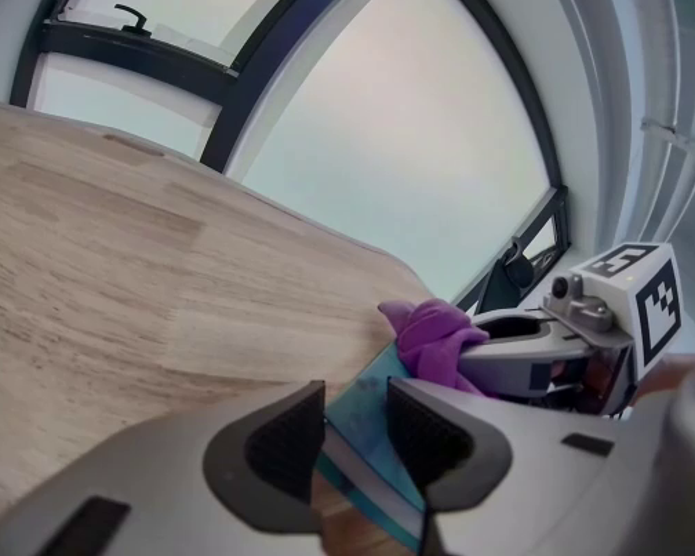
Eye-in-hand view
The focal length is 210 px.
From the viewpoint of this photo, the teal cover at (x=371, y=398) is 11.2 cm away.
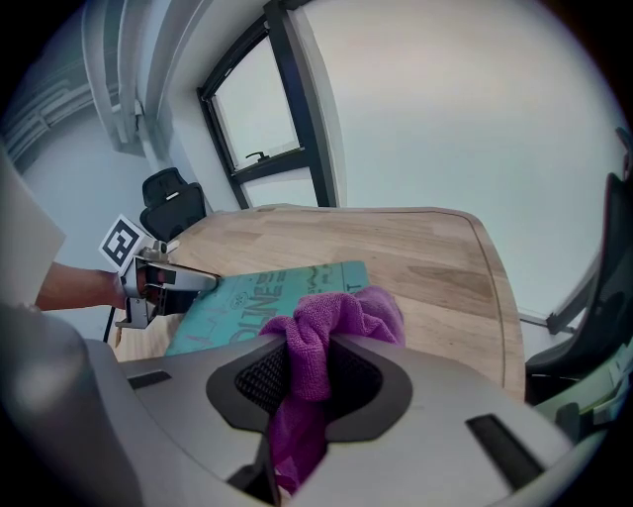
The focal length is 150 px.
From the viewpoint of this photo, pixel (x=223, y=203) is 116.5 cm away.
